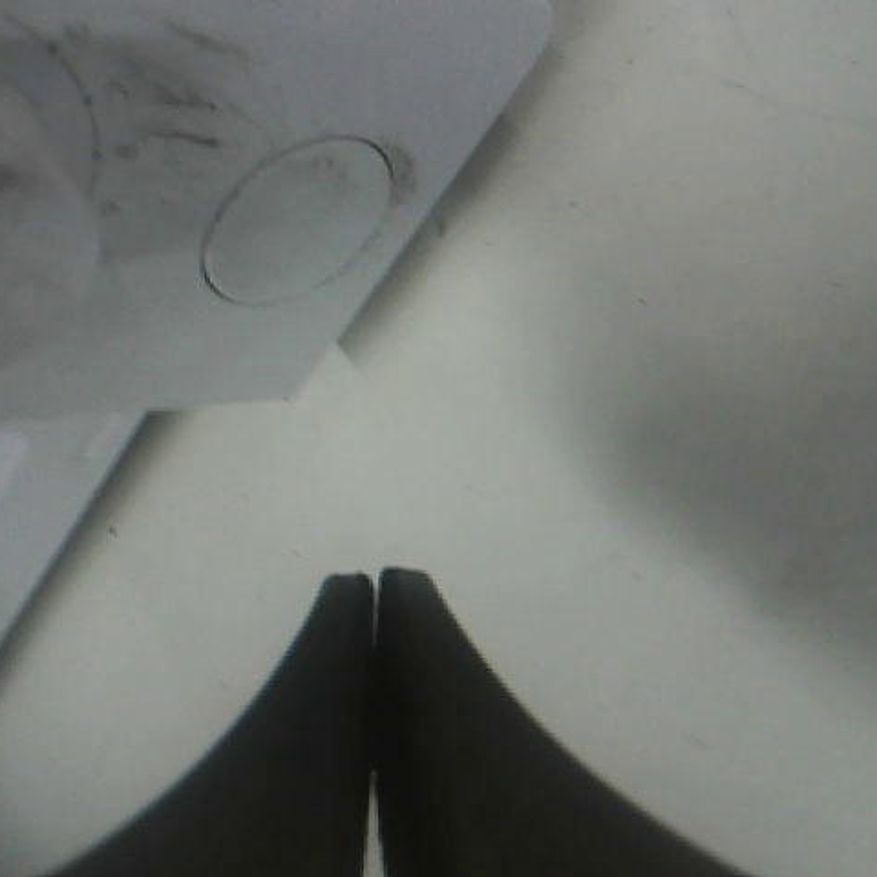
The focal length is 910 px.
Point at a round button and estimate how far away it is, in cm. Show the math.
Pixel: (298, 223)
Edges: (225, 296), (374, 147)
Size in pixels = √((374 - 225)² + (296 - 147)²) = 211 px
True size ≈ 3.4 cm
Depth = focal length · true size / size in pixels = 910 · 3.4 / 211 = 14.7 cm
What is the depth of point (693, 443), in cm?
15.6
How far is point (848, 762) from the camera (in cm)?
14.3
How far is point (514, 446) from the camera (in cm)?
18.0
